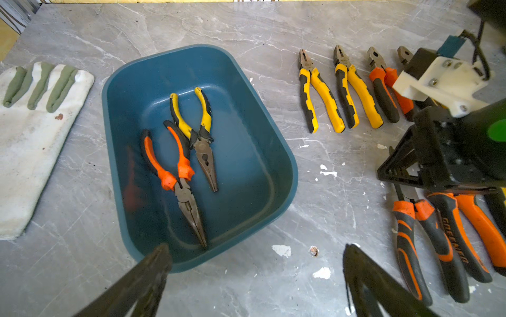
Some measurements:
> Given the gripper's current pointing direction, how far ahead of the fingertips is the dark teal storage box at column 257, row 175? Use a full sentence.
The approach-axis offset between the TCP and the dark teal storage box is 13.5 cm.
> Along the approach direction, how far is the orange-and-black pliers at column 174, row 184 past the fingertips? Use a full sentence.
The approach-axis offset between the TCP and the orange-and-black pliers at column 174, row 184 is 11.2 cm.
> Please report the left/right offset of the dark teal storage box from the gripper. Use a full sentence.
The side offset from the fingertips to the dark teal storage box works out to 0.4 cm right.
> Is the orange-and-black pliers at column 174, row 184 left or right of the gripper, and by how much? Use a full sentence.
The left/right gap between the gripper fingers and the orange-and-black pliers at column 174, row 184 measures 9.6 cm left.
